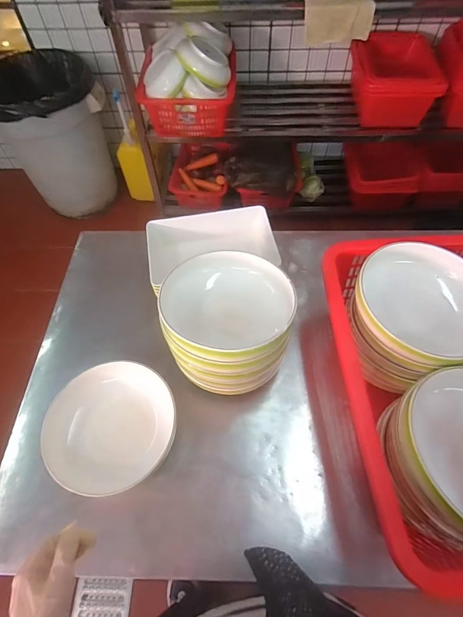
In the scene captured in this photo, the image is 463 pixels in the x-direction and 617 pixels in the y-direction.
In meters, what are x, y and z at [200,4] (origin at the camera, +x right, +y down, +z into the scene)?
(-0.121, -1.188, 1.357)

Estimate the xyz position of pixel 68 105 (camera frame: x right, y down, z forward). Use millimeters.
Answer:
(-748, -936, 1596)

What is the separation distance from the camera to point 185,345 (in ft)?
1.971

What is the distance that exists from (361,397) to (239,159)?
5.067 feet

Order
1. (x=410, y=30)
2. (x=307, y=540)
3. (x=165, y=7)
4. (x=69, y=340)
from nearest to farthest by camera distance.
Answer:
(x=307, y=540)
(x=69, y=340)
(x=165, y=7)
(x=410, y=30)

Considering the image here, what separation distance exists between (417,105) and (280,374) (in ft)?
4.887

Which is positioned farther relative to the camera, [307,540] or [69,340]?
[69,340]

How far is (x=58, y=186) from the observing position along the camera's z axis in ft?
6.016

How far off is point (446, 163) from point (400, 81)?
0.539 metres

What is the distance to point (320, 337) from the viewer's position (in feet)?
2.731

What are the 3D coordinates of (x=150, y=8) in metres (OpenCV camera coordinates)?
(-0.307, -1.137, 1.313)

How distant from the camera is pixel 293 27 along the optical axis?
1.674 meters

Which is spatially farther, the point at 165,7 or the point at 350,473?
the point at 165,7

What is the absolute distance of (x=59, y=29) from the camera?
1728mm

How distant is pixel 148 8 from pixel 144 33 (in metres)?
0.378

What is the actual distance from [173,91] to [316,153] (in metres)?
1.058

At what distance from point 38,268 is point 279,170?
4.719ft

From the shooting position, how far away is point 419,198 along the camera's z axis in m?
1.914

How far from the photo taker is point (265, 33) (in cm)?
170.3

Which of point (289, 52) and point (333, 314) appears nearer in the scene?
point (333, 314)

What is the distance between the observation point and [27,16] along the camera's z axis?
167.8 centimetres

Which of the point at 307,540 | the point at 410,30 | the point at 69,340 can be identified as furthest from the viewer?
the point at 410,30

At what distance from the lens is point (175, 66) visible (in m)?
1.401
